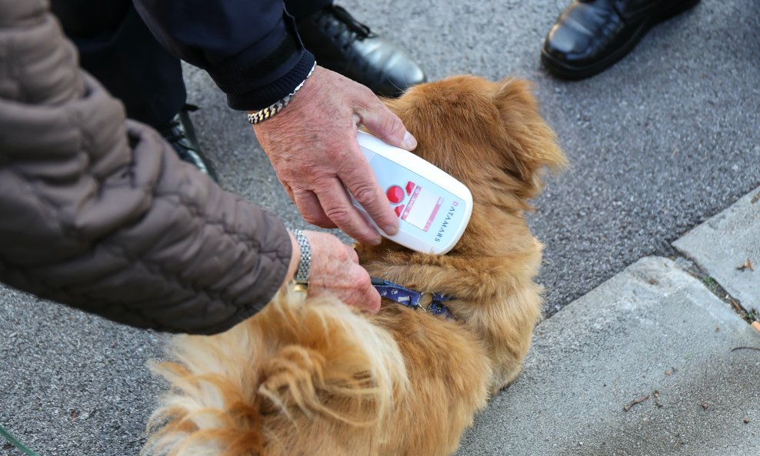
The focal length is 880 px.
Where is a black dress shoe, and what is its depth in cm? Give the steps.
Location: (358, 51)
Edge pixels: (299, 19), (415, 84)
Size in pixels = √((415 - 299)² + (84 - 19)²) = 133 px
Physical size ≈ 17.2 cm
Depth = focal length × physical size / size in pixels = 880 × 17.2 / 133 = 113.8 cm
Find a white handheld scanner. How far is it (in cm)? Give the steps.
Location: (418, 198)
Edge pixels: (360, 131), (455, 244)
Size in pixels = √((455 - 360)² + (244 - 131)²) = 148 px
Physical size ≈ 12.9 cm
Depth = focal length × physical size / size in pixels = 880 × 12.9 / 148 = 76.7 cm
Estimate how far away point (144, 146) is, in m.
0.554
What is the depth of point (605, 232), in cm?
101.1
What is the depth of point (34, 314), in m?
0.963
